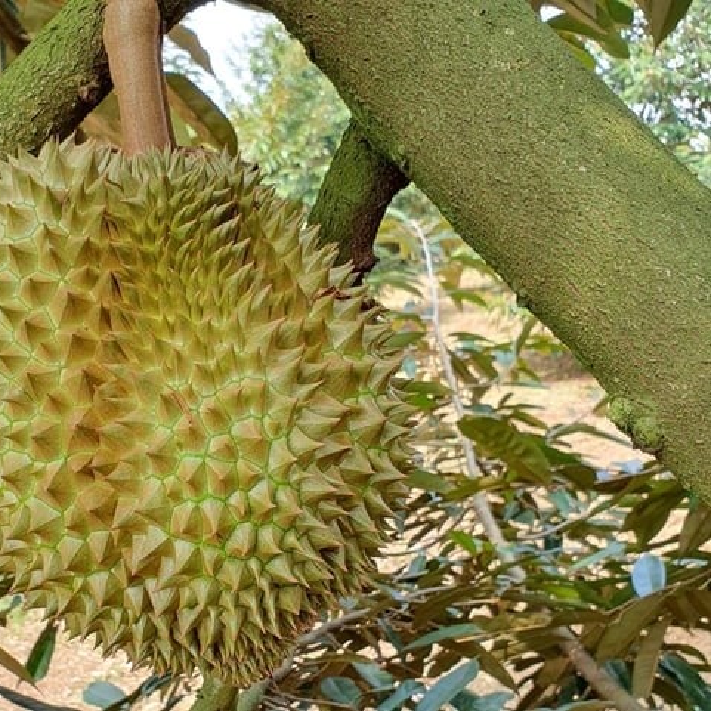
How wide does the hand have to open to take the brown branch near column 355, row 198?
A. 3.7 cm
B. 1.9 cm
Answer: A. 3.7 cm
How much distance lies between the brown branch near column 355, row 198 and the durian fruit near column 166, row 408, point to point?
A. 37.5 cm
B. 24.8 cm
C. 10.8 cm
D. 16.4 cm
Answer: D. 16.4 cm
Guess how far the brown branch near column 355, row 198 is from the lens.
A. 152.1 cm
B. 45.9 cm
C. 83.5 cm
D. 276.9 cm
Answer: C. 83.5 cm
